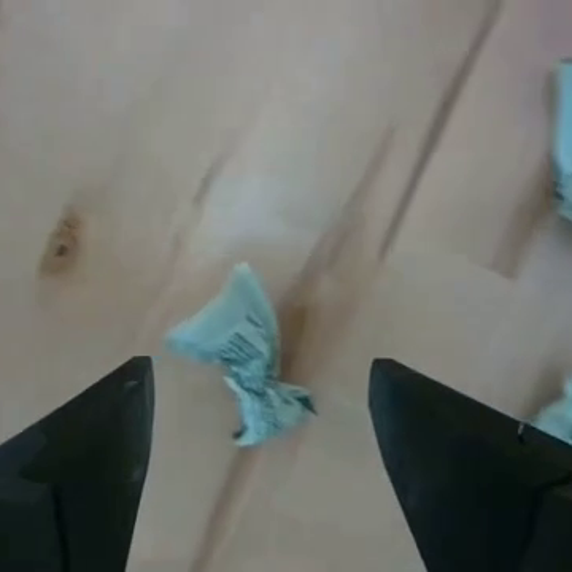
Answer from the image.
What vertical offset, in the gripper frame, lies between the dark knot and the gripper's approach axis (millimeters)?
Go 21 millimeters up.

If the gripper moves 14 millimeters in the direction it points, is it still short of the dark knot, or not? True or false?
True

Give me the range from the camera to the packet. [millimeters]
Approximately 142 millimeters.

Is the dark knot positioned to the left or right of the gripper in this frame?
left

